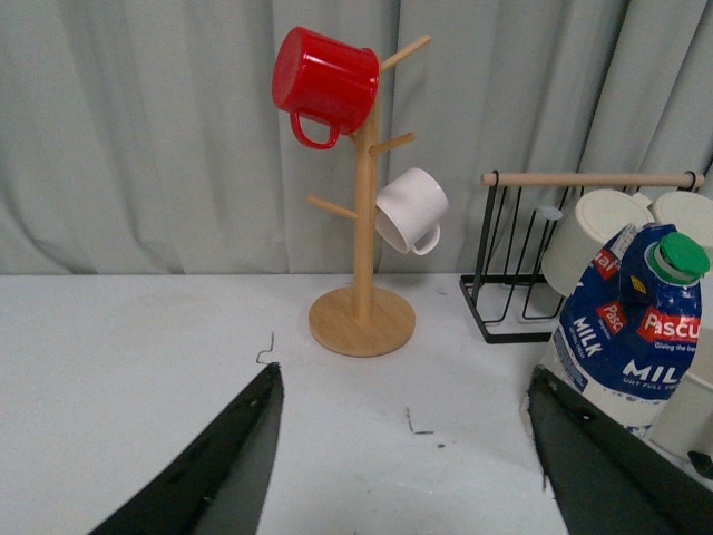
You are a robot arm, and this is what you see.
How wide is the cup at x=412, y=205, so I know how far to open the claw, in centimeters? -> 8.0 cm.
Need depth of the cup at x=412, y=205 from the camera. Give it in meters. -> 0.454 m.
